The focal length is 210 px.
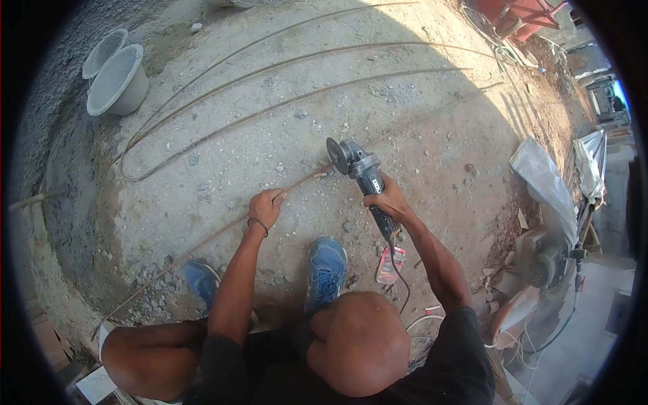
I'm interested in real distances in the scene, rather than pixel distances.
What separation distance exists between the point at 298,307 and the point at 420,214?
500 mm

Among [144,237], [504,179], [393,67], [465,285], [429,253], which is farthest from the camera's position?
[504,179]

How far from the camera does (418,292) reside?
651 millimetres

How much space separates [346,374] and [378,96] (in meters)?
0.697

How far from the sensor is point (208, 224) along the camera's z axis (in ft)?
1.732

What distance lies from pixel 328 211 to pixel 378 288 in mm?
305

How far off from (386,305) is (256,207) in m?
0.360

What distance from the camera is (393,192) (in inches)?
17.60

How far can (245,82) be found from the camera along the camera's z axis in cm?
50.6

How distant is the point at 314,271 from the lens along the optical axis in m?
0.501

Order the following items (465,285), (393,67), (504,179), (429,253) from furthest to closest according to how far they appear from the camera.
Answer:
(504,179)
(393,67)
(429,253)
(465,285)

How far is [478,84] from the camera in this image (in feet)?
2.145

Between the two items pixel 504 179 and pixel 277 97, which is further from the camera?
pixel 504 179

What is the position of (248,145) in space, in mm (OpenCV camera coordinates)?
(-219, -173, 529)

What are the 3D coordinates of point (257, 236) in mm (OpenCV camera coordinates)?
(-153, 62, 433)

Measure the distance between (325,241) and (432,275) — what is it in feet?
0.853

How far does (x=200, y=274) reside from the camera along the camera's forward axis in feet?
1.604

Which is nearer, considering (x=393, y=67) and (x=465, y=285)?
(x=465, y=285)

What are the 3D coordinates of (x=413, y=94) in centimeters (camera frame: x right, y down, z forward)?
(30.5, -39.7, 60.3)

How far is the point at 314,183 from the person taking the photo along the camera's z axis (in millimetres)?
568

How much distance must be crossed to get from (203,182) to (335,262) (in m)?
0.415

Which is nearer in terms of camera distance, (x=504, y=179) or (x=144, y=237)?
(x=144, y=237)

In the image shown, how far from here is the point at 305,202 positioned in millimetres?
563
